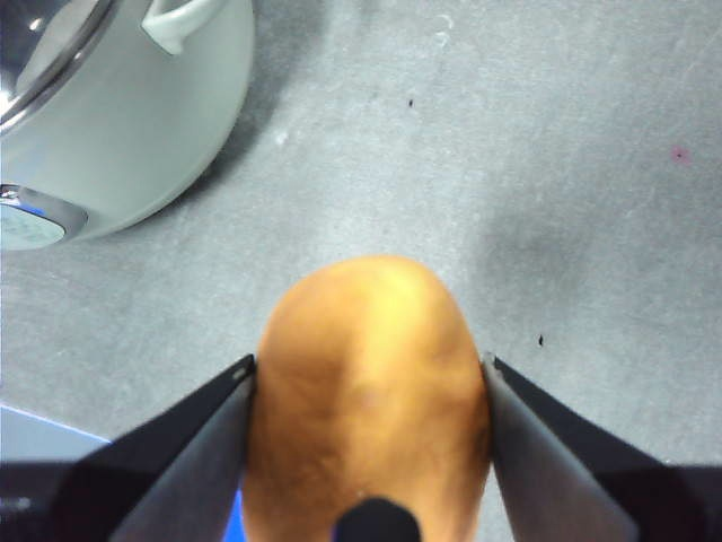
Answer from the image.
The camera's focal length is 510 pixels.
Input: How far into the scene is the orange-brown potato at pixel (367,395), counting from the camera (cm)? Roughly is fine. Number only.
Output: 10
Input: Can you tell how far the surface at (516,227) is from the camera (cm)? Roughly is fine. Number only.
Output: 30
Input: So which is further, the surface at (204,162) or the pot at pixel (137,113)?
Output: surface at (204,162)
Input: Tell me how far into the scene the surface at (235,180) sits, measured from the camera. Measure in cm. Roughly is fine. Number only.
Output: 33
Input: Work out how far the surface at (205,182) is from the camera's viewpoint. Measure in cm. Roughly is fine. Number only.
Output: 34
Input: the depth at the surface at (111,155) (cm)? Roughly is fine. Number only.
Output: 25
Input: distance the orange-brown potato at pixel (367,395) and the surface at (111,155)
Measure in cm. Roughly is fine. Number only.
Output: 21
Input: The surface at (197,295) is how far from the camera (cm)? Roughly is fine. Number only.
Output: 33
